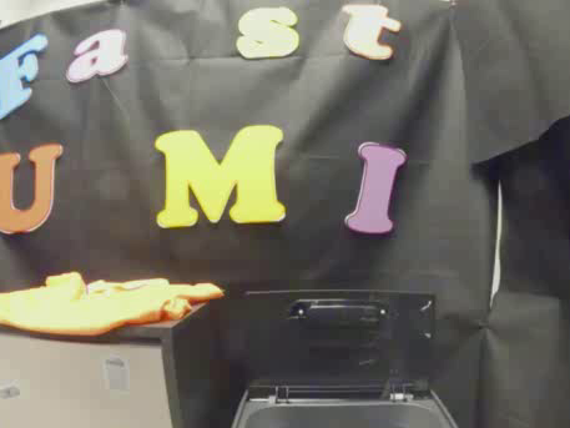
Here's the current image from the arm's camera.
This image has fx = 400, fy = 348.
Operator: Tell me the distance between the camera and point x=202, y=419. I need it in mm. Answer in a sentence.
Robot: It's about 539 millimetres away.
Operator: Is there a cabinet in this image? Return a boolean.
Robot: True
